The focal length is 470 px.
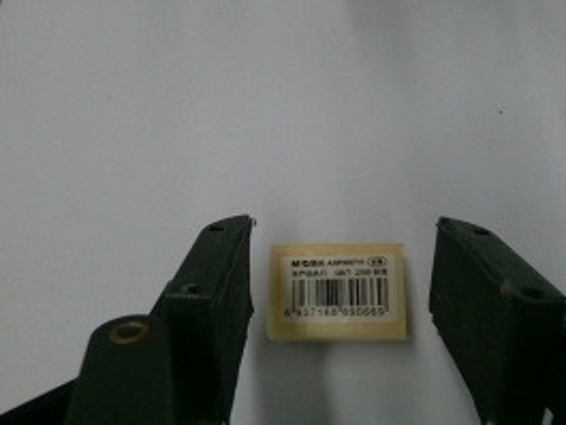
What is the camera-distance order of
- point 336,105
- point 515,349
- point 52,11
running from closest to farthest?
1. point 515,349
2. point 336,105
3. point 52,11

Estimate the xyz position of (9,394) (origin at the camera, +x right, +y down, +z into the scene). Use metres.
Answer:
(-0.072, 0.048, 0.124)

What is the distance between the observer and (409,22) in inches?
5.86

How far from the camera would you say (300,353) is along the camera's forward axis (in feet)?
0.387

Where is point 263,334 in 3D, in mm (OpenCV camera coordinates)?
(-5, 32, 121)

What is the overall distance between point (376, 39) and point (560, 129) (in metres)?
0.061

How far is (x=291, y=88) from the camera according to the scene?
0.477 ft

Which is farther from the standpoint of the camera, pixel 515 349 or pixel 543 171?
pixel 543 171

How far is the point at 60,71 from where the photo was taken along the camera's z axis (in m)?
0.158

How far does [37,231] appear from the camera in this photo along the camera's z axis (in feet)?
0.456

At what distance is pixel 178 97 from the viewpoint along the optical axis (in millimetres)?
149

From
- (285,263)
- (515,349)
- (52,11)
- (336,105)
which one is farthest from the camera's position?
(52,11)

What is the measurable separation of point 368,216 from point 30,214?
0.100 meters

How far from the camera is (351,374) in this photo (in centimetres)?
11.5

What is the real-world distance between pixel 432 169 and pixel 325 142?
3.2 centimetres

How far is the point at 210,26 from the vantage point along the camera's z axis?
0.157 meters

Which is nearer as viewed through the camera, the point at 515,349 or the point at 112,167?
the point at 515,349

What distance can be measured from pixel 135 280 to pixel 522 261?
9.8 cm

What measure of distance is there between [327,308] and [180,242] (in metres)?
0.048

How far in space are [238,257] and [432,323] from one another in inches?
2.33

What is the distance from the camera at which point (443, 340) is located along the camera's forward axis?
0.366ft

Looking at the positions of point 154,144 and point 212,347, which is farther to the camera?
point 154,144

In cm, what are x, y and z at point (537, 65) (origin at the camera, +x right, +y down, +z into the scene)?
(7.7, -4.5, 13.8)
